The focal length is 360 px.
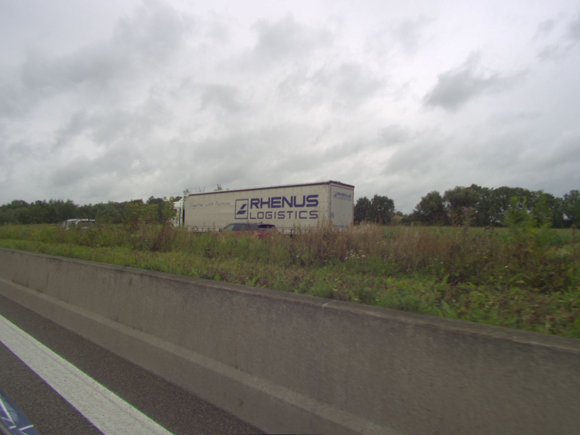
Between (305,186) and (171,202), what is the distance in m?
13.8

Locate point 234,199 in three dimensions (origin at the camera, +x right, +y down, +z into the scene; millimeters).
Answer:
(-3766, -1169, 24366)

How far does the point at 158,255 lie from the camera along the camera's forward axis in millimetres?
6432

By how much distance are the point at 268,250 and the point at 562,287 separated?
4.05 m

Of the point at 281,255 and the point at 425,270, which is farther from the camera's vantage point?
the point at 281,255

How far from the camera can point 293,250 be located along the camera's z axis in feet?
17.3

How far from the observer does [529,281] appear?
324cm

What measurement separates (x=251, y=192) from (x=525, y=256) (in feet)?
67.5

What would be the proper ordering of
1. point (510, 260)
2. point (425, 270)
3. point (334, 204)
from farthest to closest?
point (334, 204) > point (425, 270) > point (510, 260)

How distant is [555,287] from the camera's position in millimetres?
3061

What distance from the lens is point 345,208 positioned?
18641 millimetres

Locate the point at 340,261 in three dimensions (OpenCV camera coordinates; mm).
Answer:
(674, 571, 4797)

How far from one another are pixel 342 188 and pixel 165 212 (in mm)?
12855

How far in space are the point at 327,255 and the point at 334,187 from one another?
14.0m

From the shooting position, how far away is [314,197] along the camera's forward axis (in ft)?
65.6

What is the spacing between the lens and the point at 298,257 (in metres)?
4.91

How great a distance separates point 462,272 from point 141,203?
747 centimetres

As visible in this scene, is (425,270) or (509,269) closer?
(509,269)

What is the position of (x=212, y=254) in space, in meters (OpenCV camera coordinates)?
(-1.26, 0.58, 5.86)

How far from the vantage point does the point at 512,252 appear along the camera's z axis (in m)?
3.57

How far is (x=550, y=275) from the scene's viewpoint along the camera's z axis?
3266 millimetres

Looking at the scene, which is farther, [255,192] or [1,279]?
[255,192]

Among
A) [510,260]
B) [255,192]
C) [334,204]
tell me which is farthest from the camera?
[255,192]
